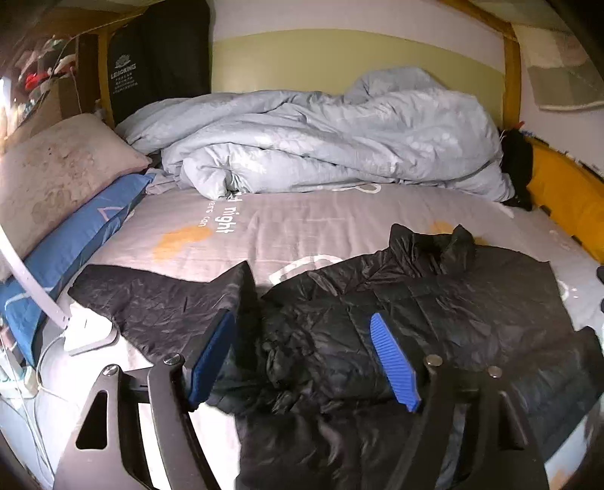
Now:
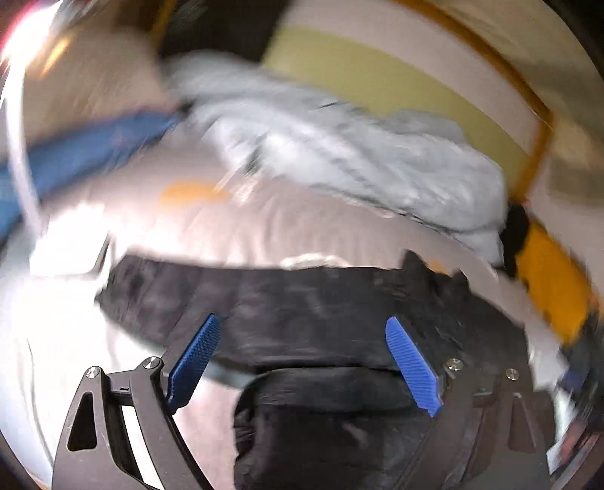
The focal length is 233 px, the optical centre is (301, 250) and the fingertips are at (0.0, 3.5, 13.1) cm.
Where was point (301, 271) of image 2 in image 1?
[288, 282]
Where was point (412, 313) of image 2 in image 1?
[410, 292]
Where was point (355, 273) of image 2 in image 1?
[338, 270]
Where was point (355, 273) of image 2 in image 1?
[339, 270]
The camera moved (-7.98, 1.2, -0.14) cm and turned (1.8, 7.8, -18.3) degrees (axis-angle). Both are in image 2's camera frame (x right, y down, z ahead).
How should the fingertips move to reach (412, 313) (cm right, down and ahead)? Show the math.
Same point in image 1: (410, 292)
Lens distortion: too large to triangulate
Depth by eye ≈ 29.4 cm
Right of the camera ≈ 15.7 cm
Down from the camera ≈ 8.8 cm
From the fingertips = (right, down, depth) − fingertips = (15.7, 8.8, 29.4) − (0.0, 3.5, 13.1) = (15.7, 5.3, 16.3) cm
Between the fingers? no
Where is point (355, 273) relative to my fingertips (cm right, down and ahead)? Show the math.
Same point in image 1: (338, 270)
Lens distortion: small
Without the rotation = (338, 270) rotated by (-1.8, -7.8, 18.3) degrees = (297, 283)
Shift in x = 297 − 355 = -58 px
Pixels from centre = 297 − 301 = -4 px
Depth = (focal length × move right − pixels from centre × move ahead) ÷ shift = (233 × (-7.98) − (-4) × (-0.14)) ÷ (-58) = (-1859.34 − 0.56) ÷ (-58) = -1859.9 ÷ (-58) = 32.1 cm
Right of the camera = (x − centre x) × depth ÷ focal length = (355 − 301) × 32.1 ÷ 233 = 7.4 cm
Down from the camera = (y − centre y) × depth ÷ focal length = (273 − 250) × 32.1 ÷ 233 = 3.2 cm
From the fingertips = (right, down, depth) − fingertips = (7.4, 3.2, 32.1) − (0.0, 3.5, 13.1) = (7.4, -0.3, 19.0) cm
Between the fingers? no
